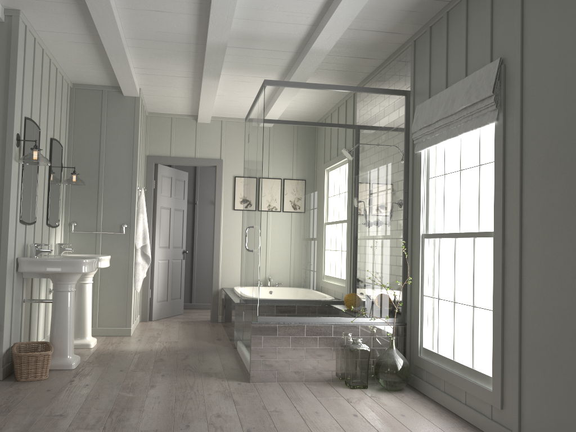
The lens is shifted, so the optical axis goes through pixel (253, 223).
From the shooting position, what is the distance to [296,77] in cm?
483

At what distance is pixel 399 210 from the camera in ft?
13.3

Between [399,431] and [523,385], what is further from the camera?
[399,431]

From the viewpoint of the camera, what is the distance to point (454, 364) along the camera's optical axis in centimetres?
327

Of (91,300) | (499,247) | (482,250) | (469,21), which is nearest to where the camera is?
(499,247)

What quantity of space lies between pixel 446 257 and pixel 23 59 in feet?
11.6

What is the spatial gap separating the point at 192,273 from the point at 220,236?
1.48 metres

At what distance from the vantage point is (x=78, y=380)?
146 inches

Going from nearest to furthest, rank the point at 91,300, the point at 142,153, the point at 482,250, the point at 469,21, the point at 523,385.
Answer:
the point at 523,385
the point at 482,250
the point at 469,21
the point at 91,300
the point at 142,153

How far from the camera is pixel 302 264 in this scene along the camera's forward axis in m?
3.92

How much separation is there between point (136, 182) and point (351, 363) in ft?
10.4

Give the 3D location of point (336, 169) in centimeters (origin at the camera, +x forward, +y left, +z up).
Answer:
(399, -67, 44)

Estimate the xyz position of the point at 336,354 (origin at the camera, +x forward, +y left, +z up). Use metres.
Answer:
(3.89, -0.65, -1.02)

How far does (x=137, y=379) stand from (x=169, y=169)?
370 centimetres

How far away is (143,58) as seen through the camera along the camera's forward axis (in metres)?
4.70

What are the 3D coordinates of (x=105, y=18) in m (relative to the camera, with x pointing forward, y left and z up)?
(3.66, 1.09, 1.51)

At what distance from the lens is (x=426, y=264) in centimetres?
371

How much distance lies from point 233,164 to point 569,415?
5.10 meters

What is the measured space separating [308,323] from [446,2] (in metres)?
2.52

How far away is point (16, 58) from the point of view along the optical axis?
376 cm

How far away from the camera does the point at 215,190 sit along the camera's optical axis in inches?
265

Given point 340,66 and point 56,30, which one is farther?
point 340,66

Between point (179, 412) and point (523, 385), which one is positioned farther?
point (179, 412)
